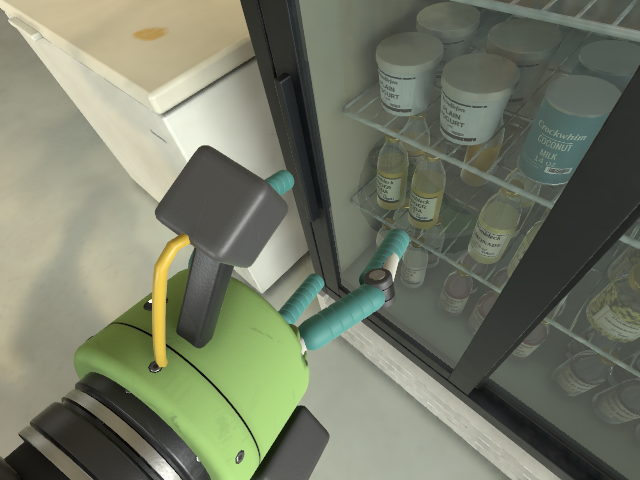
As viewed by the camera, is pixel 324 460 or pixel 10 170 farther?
pixel 10 170

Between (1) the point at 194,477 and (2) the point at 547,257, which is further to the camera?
(2) the point at 547,257

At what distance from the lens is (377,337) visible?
38.97 inches

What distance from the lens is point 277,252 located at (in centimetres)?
128.0

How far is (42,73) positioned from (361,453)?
327.3cm

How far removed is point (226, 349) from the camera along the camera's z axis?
128mm

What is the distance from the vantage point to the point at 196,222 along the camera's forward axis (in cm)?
9.0

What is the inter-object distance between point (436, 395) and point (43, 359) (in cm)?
137.9

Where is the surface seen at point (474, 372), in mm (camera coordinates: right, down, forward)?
(297, 254, 697)

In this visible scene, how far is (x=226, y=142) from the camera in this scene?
86.8cm

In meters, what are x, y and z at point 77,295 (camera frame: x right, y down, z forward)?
(-0.990, 0.227, 1.483)

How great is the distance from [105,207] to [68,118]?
950mm

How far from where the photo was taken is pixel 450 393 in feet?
2.901

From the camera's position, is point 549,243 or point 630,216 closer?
point 630,216

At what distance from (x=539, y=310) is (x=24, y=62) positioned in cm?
378.9

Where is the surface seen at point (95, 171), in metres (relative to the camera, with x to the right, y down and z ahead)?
(-1.195, -0.365, 1.933)

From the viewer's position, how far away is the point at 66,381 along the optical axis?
1276mm

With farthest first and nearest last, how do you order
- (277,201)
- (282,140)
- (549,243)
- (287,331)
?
(282,140) > (549,243) > (287,331) > (277,201)

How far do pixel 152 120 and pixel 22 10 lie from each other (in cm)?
67.1

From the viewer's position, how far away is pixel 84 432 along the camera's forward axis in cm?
10.7

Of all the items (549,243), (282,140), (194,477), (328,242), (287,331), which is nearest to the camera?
(194,477)

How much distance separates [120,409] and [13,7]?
1457 mm

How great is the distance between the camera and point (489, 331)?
0.558 metres
